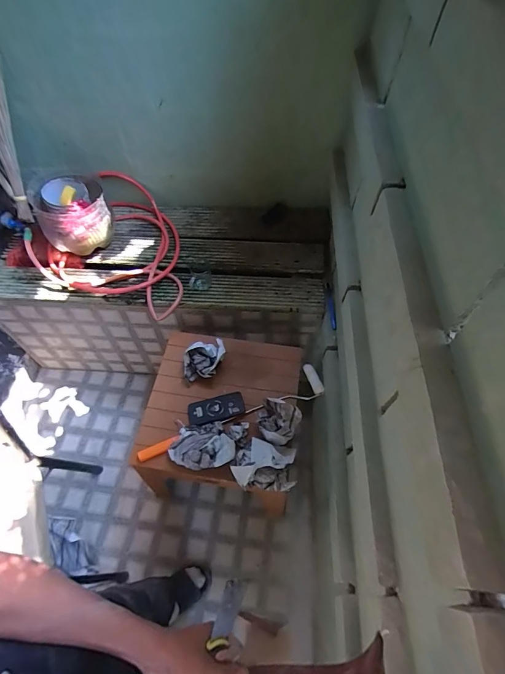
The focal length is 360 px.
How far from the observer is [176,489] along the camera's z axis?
56.35 inches

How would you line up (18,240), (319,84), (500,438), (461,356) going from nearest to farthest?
(500,438) < (461,356) < (319,84) < (18,240)

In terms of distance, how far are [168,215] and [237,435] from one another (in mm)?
940

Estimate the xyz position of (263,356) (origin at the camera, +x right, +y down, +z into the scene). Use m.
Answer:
(0.036, 0.068, 1.223)

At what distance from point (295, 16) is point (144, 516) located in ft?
5.424

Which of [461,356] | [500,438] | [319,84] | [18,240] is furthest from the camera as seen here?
[18,240]

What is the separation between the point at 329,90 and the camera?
1.172m

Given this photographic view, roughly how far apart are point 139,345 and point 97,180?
640 mm

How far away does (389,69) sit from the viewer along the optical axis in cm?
76.0

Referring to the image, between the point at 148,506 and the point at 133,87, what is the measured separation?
1.380 metres

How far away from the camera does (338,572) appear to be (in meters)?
0.853

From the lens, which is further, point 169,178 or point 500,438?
point 169,178

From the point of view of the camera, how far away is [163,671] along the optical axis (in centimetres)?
44.9

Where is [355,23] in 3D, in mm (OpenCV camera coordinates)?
(278, -847, 976)

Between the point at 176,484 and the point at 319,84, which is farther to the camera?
the point at 176,484

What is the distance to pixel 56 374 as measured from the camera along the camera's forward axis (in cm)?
166.4

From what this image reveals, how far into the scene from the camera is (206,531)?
1357 millimetres

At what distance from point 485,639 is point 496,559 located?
0.229ft

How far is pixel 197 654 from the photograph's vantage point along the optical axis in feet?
1.538

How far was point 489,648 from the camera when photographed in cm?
31.3

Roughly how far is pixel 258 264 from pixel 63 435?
108.0 cm

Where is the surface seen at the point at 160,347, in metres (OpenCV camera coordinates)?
(-0.376, 0.041, 1.469)
